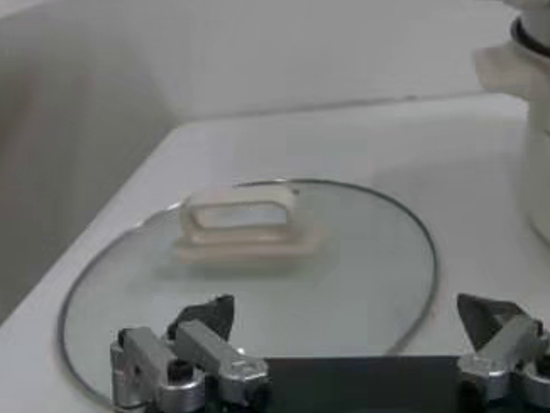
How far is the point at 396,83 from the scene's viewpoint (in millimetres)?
710

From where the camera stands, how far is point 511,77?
353mm

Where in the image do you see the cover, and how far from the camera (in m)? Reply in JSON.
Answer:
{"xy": [253, 271], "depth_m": 0.440}

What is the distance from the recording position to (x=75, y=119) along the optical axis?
2.656ft

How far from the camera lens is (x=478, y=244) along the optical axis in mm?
422

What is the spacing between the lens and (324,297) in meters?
0.399

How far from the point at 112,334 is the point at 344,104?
17.79 inches

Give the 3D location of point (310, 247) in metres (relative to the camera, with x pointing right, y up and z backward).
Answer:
(0.027, -0.030, -0.409)

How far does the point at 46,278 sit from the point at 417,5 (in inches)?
19.98

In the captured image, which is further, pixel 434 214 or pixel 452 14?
pixel 452 14

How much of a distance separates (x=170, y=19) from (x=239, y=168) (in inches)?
9.56

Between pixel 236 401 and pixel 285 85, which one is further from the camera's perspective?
pixel 285 85

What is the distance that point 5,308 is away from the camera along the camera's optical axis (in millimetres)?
1004

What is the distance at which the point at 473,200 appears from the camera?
0.478 metres

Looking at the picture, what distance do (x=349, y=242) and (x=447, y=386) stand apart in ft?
0.964

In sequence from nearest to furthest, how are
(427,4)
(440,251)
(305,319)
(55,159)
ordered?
(305,319) → (440,251) → (427,4) → (55,159)

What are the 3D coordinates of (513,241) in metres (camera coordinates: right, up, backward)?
(0.185, -0.027, -0.418)

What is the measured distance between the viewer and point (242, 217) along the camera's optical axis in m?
0.446
